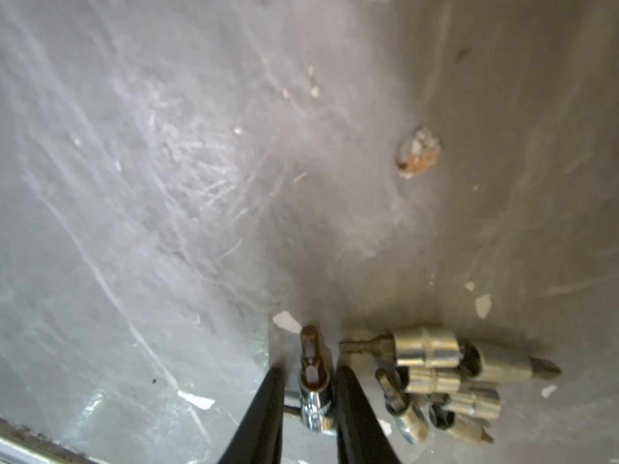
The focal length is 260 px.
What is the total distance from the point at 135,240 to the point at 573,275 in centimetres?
12.3

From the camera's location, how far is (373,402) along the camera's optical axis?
0.102m

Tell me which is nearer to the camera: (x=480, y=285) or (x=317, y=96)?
(x=317, y=96)

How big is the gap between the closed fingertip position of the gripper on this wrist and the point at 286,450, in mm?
51

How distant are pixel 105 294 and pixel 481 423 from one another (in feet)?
0.482

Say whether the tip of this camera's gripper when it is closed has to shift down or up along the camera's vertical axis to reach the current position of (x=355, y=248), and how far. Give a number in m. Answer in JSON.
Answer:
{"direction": "up", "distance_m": 0.046}

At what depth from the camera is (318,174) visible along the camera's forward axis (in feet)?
0.204

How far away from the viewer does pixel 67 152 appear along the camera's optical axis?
0.194ft

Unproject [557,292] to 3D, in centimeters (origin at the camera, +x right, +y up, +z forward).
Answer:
(7.3, -1.7, 7.9)

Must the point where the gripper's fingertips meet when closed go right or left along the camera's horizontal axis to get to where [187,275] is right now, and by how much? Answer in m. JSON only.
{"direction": "left", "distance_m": 0.034}

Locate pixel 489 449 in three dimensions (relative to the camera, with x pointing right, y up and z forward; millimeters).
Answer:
(81, -92, 120)

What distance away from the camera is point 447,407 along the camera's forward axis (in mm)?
90

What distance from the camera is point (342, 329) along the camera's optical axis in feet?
0.279

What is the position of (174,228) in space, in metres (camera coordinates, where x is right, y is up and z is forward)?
(-0.036, 0.001, 0.068)

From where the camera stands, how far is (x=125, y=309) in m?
0.081

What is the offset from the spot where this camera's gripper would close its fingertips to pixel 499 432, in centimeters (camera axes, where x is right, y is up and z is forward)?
(8.3, -3.0, 1.9)

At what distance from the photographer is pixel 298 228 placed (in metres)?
0.069

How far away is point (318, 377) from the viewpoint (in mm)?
84

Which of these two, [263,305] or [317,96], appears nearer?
[317,96]

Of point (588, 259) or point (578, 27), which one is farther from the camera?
point (588, 259)

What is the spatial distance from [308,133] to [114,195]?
0.165 feet

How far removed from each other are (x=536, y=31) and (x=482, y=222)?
0.038m

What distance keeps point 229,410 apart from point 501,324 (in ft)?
0.344

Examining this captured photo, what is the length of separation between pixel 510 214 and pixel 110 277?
11.1 centimetres

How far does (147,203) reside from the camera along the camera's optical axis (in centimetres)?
6.5
